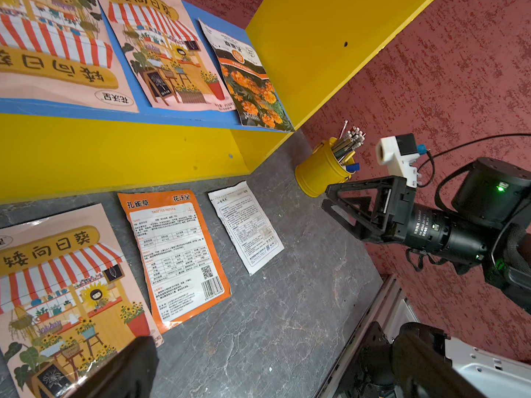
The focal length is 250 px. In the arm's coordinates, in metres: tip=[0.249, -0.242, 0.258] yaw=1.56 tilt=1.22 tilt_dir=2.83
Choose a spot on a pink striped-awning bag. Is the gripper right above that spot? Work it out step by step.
Pink striped-awning bag: at (57, 292)
Spot straight below the gripper: (116, 382)
Error right in the picture ≈ -0.078 m
Error up in the picture ≈ 0.066 m
Picture right, in the arm's axes = (cos(yaw), sin(yaw)) = (cos(1.56), sin(1.56)) = (0.011, 1.000)
Picture up, in the arm's axes = (-sin(yaw), cos(yaw)) = (-1.000, 0.011)
Move = error right × picture right + error up × picture up = -0.078 × (0.011, 1.000) + 0.066 × (-1.000, 0.011) = (-0.067, -0.077) m
Goal = tip + move = (0.249, -0.242) + (-0.067, -0.077) = (0.182, -0.319) m
Length of the move = √((-0.067)² + (-0.077)²) = 0.102 m
Lined up (within 0.02 m)? 0.102 ≥ 0.02, so no
